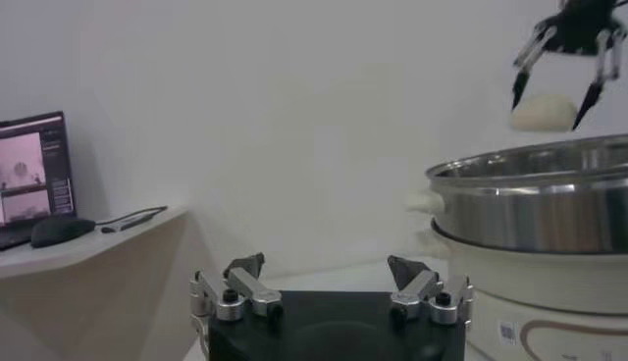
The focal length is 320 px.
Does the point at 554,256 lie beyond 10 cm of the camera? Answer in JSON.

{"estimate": true}

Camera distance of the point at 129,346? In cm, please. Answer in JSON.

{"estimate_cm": 79.7}

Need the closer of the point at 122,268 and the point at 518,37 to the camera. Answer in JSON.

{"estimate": "point at 518,37"}

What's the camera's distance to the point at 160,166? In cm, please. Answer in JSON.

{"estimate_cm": 74.5}

